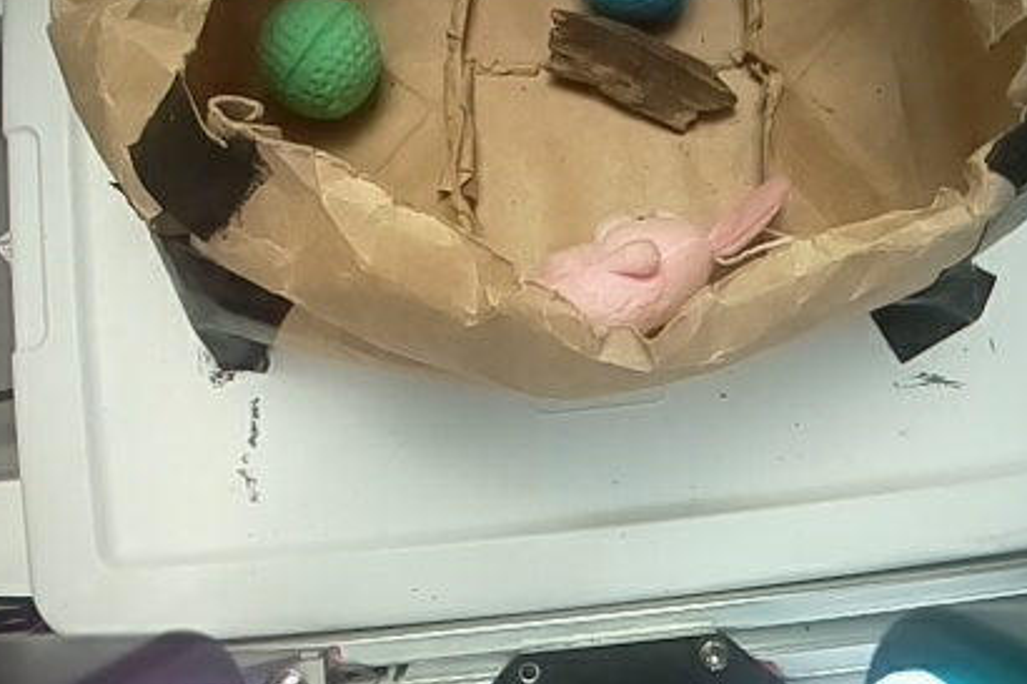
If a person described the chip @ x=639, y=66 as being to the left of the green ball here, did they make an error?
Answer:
yes
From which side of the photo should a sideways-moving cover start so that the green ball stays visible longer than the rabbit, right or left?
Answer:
right
